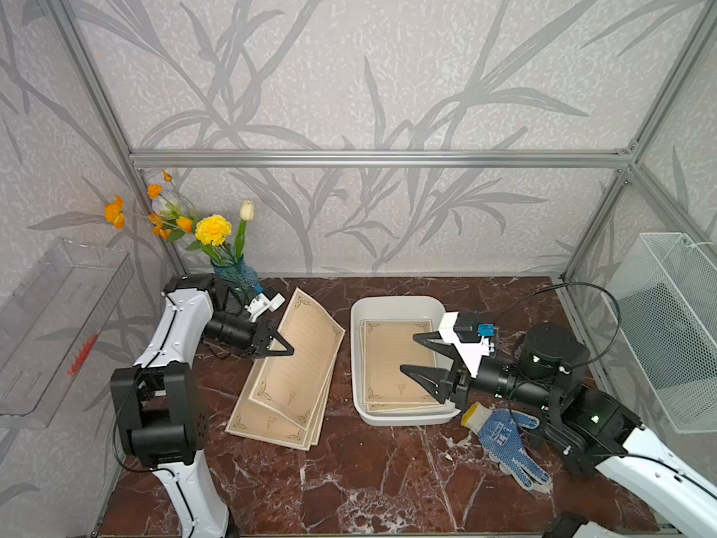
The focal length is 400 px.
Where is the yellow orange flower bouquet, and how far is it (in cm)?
(171, 213), 101.4 cm
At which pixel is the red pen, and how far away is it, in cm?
(86, 347), 68.4 cm
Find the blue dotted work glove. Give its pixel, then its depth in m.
(501, 432), 0.911 m
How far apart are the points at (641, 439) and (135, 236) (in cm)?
111.1
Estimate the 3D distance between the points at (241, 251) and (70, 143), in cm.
39.2
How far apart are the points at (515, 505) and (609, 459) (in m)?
0.426
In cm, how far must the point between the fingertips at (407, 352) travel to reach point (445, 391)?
8.8
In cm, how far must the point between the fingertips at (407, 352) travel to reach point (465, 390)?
11.2
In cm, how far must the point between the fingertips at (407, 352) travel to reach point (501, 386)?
14.2
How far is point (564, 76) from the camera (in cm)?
84.8
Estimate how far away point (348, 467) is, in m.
0.871
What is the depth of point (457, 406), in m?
0.564
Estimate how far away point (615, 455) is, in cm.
45.4
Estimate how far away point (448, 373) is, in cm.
53.6
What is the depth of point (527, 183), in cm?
104.5
